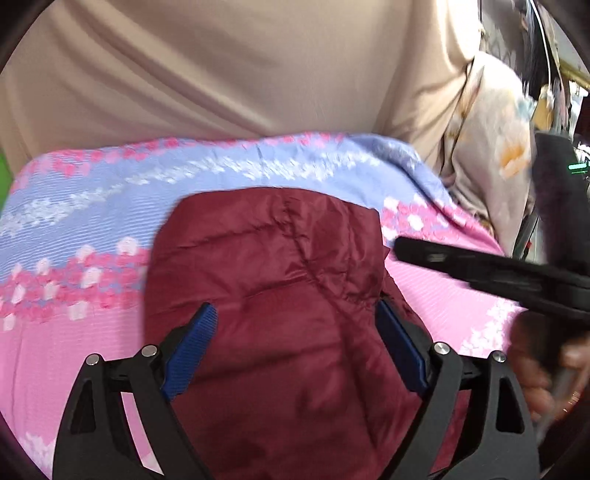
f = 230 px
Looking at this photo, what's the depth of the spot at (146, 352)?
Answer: 64 mm
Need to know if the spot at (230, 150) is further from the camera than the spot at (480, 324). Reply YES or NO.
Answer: YES
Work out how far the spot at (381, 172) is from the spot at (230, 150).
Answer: 335 mm
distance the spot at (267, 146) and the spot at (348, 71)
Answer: 269 mm
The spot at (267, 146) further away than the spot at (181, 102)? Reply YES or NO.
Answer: YES
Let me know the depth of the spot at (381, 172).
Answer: 470 mm
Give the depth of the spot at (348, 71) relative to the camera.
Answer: 403 mm
